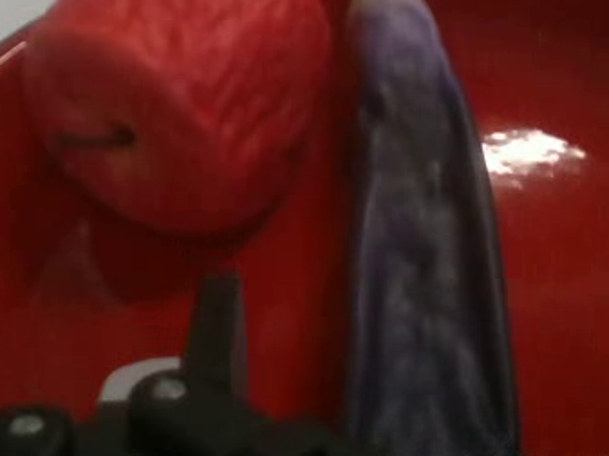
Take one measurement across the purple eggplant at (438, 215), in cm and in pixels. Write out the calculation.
Actual size ≈ 3.0 cm
Edge pixels: (356, 215), (496, 215)
Apparent size = 496 − 356 = 140 px
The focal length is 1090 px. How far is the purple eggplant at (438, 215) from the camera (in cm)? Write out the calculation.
Distance = focal length × actual size ÷ apparent size = 1090 × 3.0 ÷ 140 = 23.4 cm
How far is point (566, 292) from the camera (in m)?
0.26
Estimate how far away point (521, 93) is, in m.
0.30
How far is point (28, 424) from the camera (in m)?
0.12
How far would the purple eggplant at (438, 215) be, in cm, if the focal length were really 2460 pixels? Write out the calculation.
Distance = focal length × actual size ÷ apparent size = 2460 × 3.0 ÷ 140 = 52.7 cm
